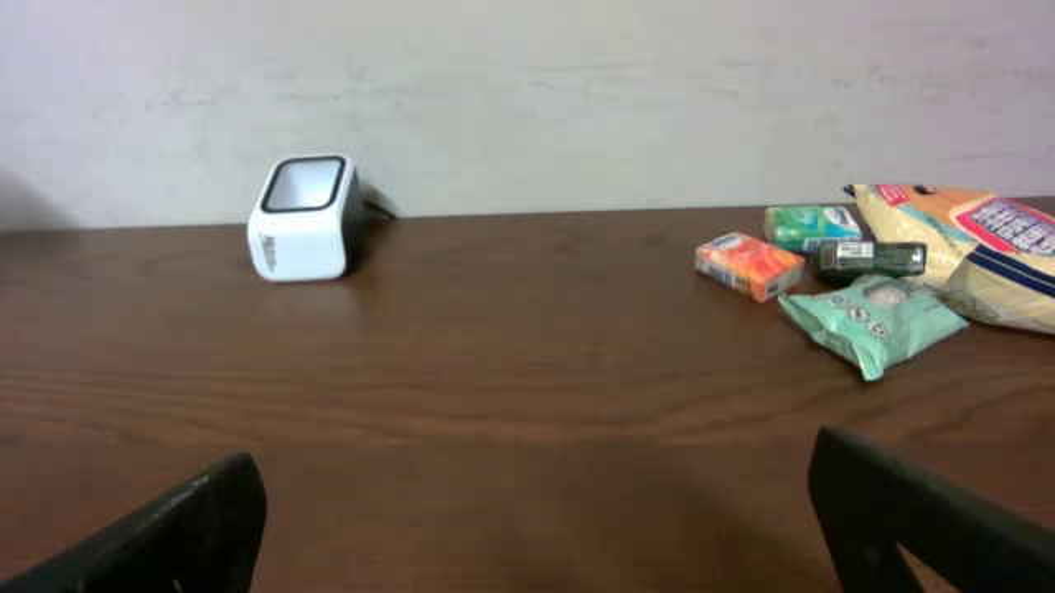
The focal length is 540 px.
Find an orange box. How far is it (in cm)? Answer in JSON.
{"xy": [752, 266], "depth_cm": 42.7}
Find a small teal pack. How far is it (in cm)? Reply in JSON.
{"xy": [803, 228], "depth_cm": 47.3}
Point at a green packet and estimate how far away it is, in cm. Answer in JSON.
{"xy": [877, 320], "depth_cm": 35.3}
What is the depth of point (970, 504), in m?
0.062
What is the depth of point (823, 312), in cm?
36.6
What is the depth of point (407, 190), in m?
0.607
